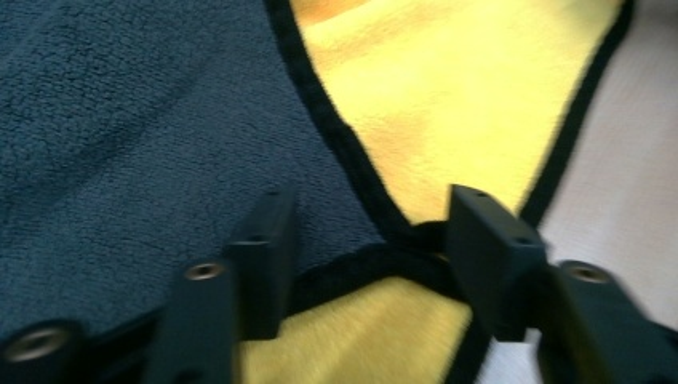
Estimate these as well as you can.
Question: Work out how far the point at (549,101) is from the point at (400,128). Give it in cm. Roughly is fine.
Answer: Just about 9 cm.

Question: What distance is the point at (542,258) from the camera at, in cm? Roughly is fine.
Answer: 7 cm from the camera.

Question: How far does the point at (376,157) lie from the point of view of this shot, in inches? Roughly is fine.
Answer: 4 in from the camera.

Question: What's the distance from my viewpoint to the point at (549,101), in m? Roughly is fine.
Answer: Maybe 0.16 m.

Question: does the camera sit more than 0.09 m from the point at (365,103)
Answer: Yes.

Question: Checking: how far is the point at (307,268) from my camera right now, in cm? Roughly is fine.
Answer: It's roughly 9 cm from the lens.

